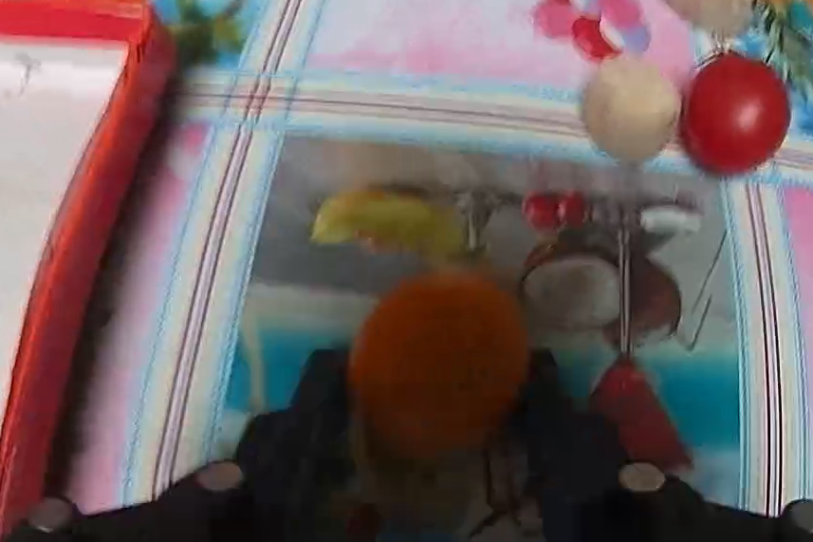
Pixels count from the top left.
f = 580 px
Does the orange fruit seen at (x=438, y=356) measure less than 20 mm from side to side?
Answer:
No
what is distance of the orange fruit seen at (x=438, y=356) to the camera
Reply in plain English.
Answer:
The camera is separated from the orange fruit seen at (x=438, y=356) by 3.9 in.
